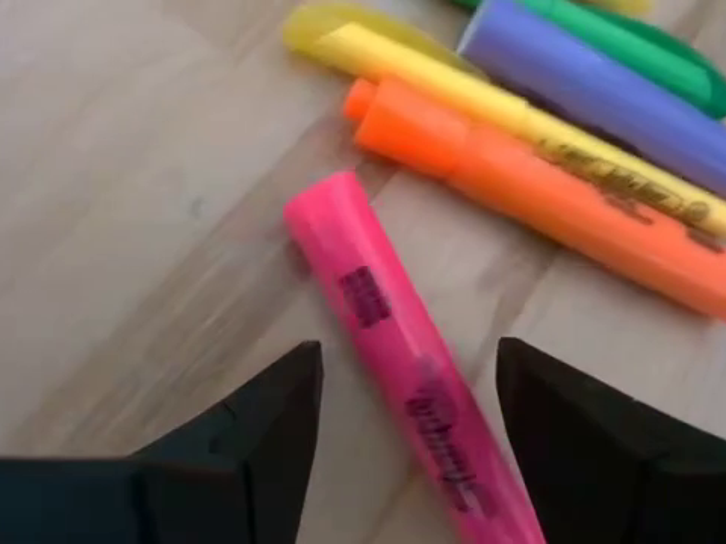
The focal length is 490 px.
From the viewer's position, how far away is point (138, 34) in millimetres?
117

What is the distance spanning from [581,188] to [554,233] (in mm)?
13

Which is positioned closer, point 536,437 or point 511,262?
point 536,437

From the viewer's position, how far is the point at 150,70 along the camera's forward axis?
0.380 feet

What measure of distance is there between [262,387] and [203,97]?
0.245ft

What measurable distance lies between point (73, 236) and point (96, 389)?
3.3cm

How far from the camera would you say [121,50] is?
11.5 cm

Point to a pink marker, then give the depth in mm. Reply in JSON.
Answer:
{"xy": [400, 363], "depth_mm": 103}

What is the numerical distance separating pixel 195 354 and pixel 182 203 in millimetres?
34

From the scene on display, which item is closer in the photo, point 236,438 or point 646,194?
point 236,438

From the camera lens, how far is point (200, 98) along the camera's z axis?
117 mm

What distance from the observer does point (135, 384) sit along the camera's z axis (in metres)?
0.103

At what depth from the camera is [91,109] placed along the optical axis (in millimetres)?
111

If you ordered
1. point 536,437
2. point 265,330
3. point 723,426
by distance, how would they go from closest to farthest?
point 536,437 → point 265,330 → point 723,426

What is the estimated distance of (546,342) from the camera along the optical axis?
0.127m

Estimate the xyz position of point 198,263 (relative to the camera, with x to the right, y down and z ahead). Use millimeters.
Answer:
(-37, -2, 110)

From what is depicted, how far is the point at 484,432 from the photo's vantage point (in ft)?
0.345

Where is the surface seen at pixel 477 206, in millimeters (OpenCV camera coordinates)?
(30, -17, 129)
